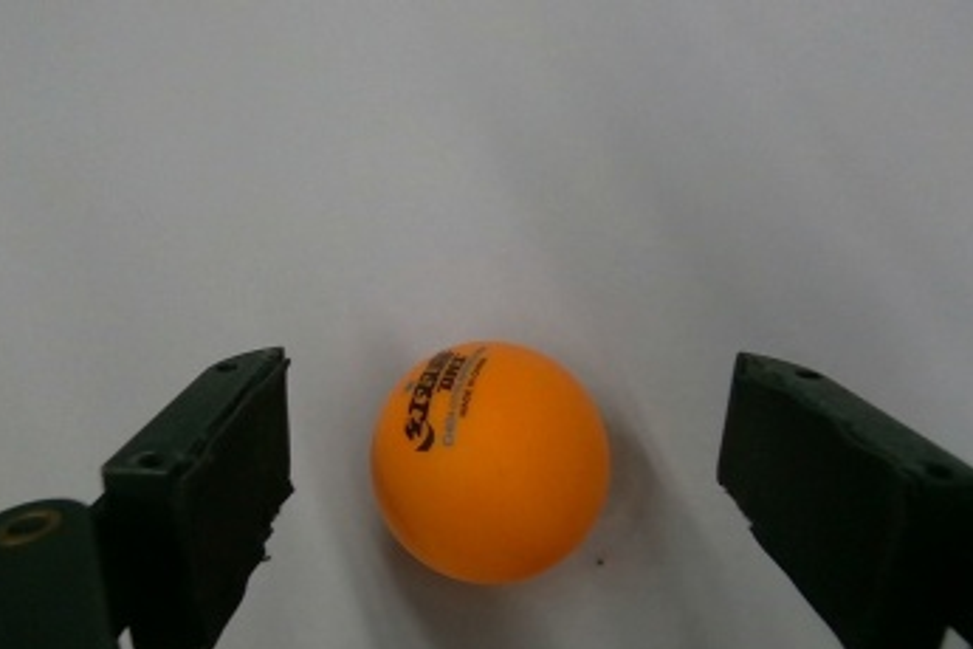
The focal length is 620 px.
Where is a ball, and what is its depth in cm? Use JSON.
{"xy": [489, 458], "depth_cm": 9.2}
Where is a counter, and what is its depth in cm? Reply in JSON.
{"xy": [554, 170], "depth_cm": 14.2}
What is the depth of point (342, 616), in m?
0.12
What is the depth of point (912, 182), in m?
0.13
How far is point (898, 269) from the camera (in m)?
0.13
